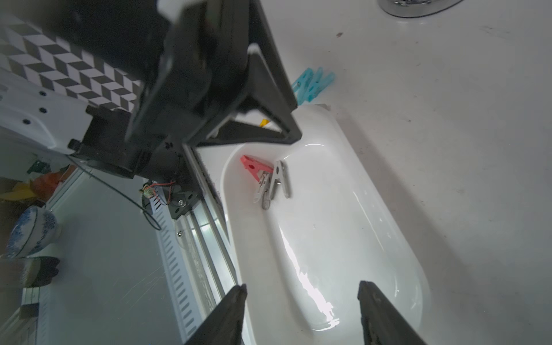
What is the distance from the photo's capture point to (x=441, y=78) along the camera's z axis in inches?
9.49

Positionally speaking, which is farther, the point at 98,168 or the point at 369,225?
the point at 98,168

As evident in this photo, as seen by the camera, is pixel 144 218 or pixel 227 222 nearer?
pixel 227 222

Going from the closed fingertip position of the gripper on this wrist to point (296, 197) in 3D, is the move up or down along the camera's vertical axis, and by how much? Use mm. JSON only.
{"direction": "up", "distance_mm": 26}

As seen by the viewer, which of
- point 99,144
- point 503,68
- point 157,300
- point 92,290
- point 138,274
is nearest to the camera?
point 503,68

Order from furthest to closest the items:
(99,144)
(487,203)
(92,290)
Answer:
(92,290) > (99,144) > (487,203)

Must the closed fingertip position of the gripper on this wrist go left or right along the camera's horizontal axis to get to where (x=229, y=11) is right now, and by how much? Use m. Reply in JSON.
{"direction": "left", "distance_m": 0.031}

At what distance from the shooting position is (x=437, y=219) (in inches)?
7.97

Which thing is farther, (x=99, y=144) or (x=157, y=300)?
(x=157, y=300)

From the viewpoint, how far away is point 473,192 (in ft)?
0.65

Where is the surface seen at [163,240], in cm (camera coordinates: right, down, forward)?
(-21.4, 10.5, 34.1)

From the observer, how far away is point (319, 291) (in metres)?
0.22

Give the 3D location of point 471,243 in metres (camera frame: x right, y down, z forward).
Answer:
(0.182, 0.060, 0.187)

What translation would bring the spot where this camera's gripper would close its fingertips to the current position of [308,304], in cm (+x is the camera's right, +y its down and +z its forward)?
(2.3, 8.6, 13.0)

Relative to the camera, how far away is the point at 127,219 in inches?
15.52

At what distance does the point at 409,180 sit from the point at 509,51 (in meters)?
0.18

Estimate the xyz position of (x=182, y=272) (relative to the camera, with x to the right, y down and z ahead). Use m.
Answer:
(-0.162, 0.141, 0.307)

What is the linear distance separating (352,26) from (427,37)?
109 mm

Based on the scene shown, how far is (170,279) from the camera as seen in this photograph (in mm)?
312

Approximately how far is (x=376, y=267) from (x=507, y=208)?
0.437 feet

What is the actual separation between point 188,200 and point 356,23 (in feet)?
1.28

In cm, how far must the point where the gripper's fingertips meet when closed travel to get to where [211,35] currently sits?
11.2

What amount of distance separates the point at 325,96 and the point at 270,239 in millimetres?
211

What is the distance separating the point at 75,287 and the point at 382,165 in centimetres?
60.9

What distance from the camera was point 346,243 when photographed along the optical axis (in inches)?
8.93

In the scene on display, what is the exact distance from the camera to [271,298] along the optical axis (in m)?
0.22

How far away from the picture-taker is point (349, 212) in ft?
0.77
